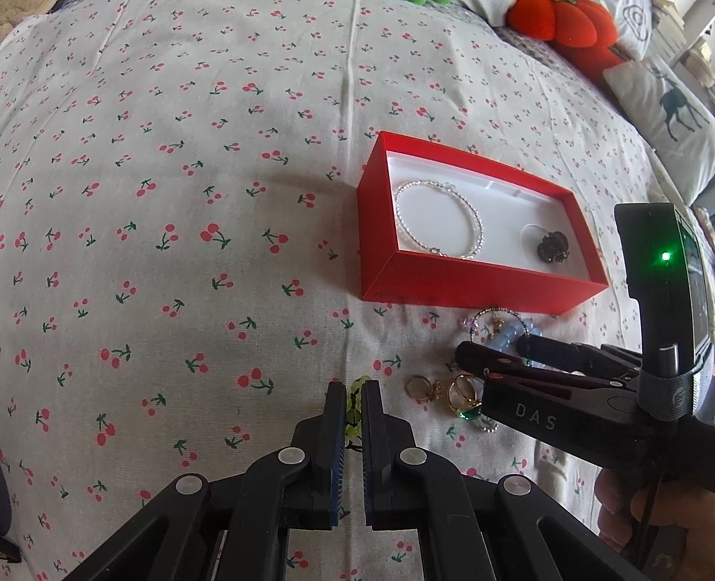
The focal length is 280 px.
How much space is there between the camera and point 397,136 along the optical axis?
0.193 meters

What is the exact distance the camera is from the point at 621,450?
81mm

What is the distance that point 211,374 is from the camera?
6.29 inches

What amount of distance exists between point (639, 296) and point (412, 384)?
137 mm

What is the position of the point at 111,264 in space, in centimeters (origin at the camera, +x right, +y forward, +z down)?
(-14.8, 15.7, -2.2)

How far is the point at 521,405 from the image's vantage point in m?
0.123

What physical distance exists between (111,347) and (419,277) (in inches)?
7.01

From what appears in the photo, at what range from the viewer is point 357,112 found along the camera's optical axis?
0.835 feet

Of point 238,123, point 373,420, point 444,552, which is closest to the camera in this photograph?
point 444,552

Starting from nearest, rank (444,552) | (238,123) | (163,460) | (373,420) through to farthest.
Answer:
(444,552), (373,420), (163,460), (238,123)

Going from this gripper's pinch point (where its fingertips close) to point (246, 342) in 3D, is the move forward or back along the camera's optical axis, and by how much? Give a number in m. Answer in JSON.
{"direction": "forward", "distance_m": 0.039}

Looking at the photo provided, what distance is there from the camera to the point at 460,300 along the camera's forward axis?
20.9 centimetres

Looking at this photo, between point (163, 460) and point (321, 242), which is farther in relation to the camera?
point (321, 242)

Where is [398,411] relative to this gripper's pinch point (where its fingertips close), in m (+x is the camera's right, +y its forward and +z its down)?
(0.024, 0.053, 0.030)

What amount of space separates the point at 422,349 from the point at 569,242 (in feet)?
0.516

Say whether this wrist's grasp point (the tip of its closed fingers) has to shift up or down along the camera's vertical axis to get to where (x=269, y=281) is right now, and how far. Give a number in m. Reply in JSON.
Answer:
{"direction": "up", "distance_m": 0.046}

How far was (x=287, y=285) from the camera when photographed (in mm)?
186

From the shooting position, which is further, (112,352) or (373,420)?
(112,352)

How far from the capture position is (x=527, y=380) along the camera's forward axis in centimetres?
13.3

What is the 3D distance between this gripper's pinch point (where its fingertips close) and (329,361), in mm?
54

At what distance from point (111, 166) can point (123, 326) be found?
0.125 metres

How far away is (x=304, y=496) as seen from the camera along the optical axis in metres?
0.065

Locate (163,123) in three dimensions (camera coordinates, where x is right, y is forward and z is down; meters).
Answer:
(-0.154, 0.200, -0.141)

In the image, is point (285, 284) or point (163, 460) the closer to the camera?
point (163, 460)

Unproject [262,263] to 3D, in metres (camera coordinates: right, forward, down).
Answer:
(-0.055, 0.185, -0.022)

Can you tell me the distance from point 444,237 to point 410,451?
0.150 metres

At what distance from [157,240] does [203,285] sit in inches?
1.69
